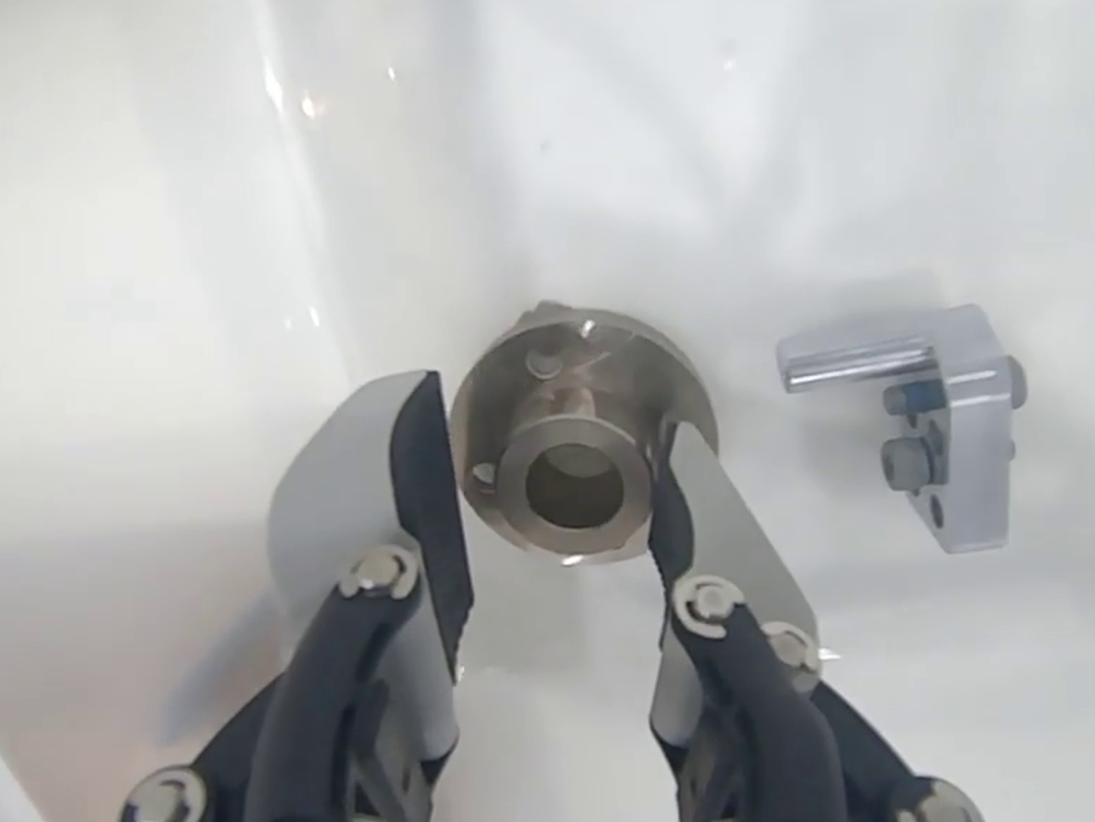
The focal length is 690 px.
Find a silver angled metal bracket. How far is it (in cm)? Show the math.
Pixel: (940, 439)
Edge pixels: (880, 455), (997, 338)
Span in the image = sqrt((997 - 880)^2 + (455 - 338)^2) = 165 px
Real span: about 2.7 cm
Distance = focal length * real span / span in the image = 690 * 2.7 / 165 = 11.3 cm
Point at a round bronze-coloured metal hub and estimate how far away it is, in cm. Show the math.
Pixel: (578, 439)
Edge pixels: (505, 539), (646, 325)
Span in the image = sqrt((646 - 505)^2 + (539 - 325)^2) = 256 px
Real span: about 4.7 cm
Distance = focal length * real span / span in the image = 690 * 4.7 / 256 = 12.7 cm
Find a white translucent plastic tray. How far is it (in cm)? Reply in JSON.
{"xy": [34, 251], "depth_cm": 8.1}
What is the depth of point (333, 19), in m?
0.115
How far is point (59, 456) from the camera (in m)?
0.082
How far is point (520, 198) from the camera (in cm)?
12.3
